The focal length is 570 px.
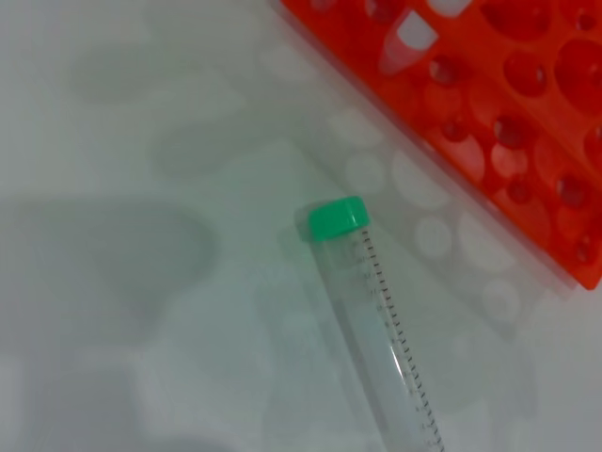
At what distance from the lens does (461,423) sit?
0.692 feet

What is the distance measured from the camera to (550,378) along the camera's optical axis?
22.5 centimetres

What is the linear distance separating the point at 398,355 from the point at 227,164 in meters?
0.094

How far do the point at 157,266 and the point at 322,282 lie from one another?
0.059m

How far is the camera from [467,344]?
21.9 cm

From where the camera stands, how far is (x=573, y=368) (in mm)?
229

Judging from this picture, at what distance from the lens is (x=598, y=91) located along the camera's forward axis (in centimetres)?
20.7

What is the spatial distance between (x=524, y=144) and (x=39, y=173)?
7.23 inches

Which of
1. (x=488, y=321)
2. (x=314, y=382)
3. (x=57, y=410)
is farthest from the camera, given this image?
(x=488, y=321)

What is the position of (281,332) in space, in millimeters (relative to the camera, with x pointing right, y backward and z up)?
(-5, -201, -36)

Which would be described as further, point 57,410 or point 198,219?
point 198,219

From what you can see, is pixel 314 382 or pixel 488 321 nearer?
pixel 314 382

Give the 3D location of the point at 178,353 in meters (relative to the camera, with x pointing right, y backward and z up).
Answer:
(-0.038, -0.190, -0.041)

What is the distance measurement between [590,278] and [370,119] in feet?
0.350

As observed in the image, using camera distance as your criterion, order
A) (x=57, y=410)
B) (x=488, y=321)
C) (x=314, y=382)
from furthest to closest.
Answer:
(x=488, y=321)
(x=314, y=382)
(x=57, y=410)

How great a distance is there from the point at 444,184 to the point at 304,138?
0.060 metres

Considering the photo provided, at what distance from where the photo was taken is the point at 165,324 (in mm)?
191

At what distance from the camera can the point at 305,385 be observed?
199 mm

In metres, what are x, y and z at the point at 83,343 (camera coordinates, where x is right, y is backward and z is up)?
(-0.067, -0.183, -0.036)

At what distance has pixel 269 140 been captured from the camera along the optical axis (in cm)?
21.5

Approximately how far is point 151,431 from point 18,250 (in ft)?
0.234

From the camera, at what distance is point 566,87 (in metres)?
0.223

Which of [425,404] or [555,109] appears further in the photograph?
[425,404]
